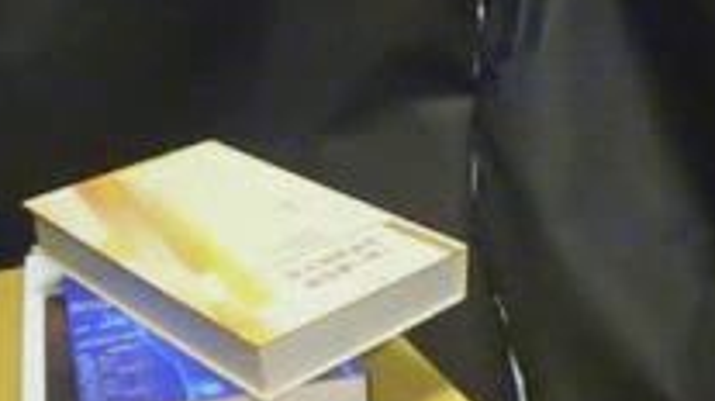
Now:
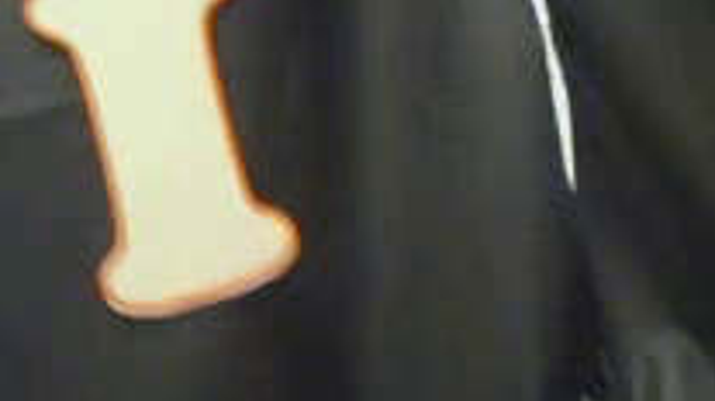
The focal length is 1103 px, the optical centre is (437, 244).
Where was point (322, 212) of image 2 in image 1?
out of view
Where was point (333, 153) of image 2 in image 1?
out of view
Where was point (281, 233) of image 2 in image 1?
out of view
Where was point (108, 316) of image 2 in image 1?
out of view
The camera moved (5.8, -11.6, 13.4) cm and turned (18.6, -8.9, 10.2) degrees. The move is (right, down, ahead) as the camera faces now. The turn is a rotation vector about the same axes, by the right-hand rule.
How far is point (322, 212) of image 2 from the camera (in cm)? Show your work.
In image 1: out of view, so can't triangulate
Depth by eye: about 92.6 cm
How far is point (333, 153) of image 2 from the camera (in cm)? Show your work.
In image 1: out of view, so can't triangulate
Depth by eye: about 93.4 cm
